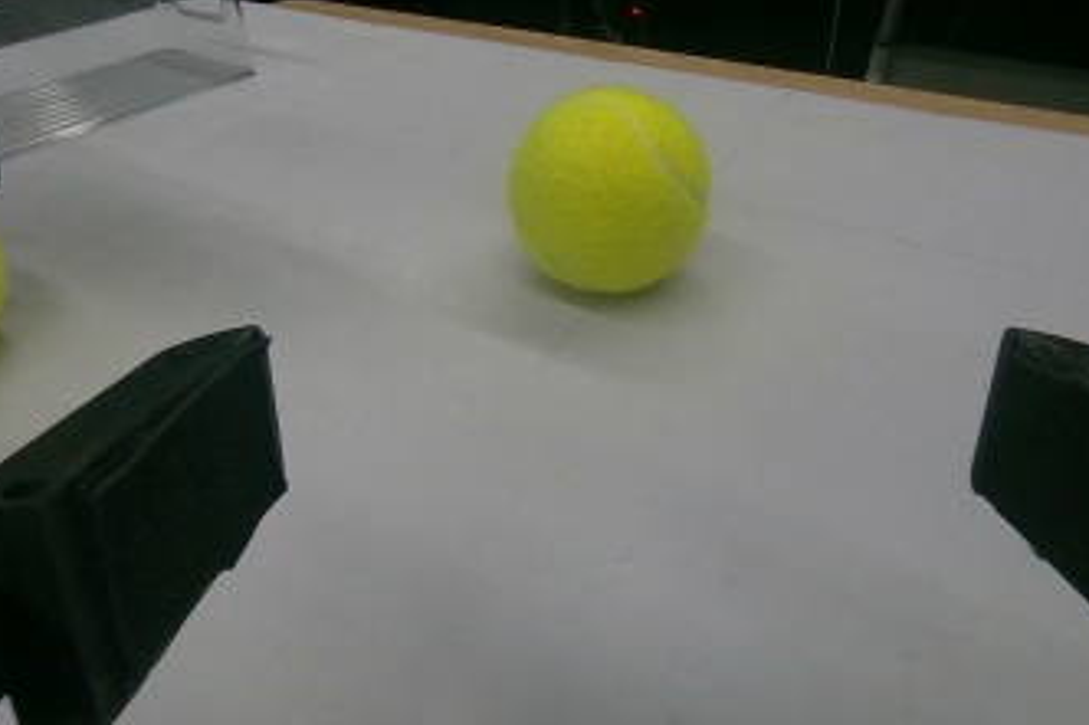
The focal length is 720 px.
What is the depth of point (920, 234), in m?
0.279
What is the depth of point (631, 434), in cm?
19.5
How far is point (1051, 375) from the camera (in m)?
0.081
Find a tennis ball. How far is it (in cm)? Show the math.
Location: (608, 172)
Endpoints: (510, 190), (710, 190)
Size in pixels = 710 - 510 = 200 px
Physical size ≈ 6.2 cm
Distance = focal length · physical size / size in pixels = 720 · 6.2 / 200 = 22.3 cm
